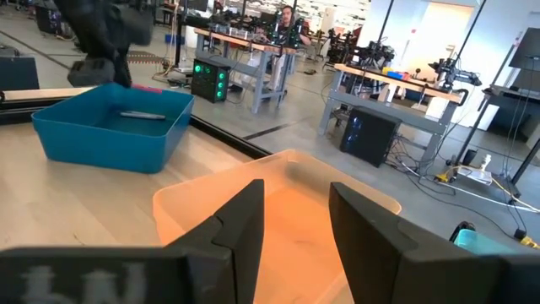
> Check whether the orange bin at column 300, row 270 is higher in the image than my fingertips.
no
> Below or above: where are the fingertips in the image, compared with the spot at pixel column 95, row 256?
above
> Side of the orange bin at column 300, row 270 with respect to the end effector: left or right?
right
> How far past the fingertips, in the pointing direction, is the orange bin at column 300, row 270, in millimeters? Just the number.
150
